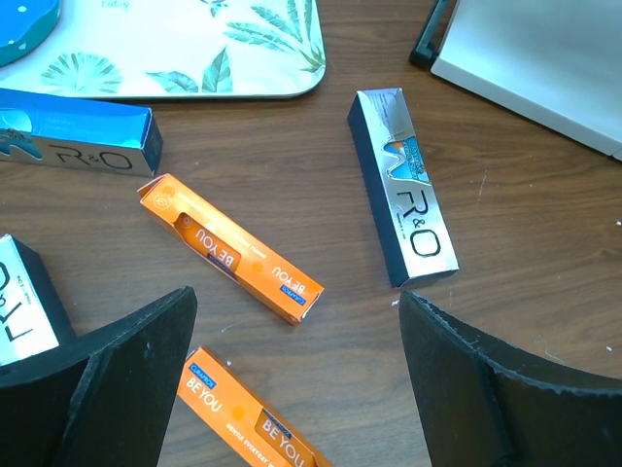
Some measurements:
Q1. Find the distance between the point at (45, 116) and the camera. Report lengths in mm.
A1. 296

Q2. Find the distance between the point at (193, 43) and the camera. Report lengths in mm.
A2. 393

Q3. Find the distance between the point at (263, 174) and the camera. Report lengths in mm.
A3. 361

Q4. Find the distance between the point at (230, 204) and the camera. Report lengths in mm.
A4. 346

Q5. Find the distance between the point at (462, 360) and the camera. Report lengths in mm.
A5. 88

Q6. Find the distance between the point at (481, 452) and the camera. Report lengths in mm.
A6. 78

